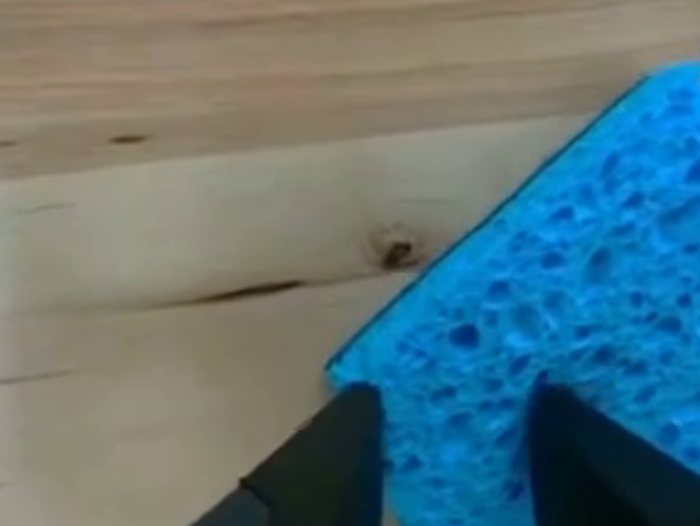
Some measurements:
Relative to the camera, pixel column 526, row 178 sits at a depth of 105mm.
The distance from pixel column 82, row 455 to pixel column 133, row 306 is 25mm.
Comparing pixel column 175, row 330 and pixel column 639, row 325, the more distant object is pixel column 175, row 330.
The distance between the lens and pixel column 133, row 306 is 118mm.
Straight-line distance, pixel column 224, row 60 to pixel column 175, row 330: 40mm.
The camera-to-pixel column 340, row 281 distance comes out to 118mm.
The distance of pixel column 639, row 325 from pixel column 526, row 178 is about 24mm.
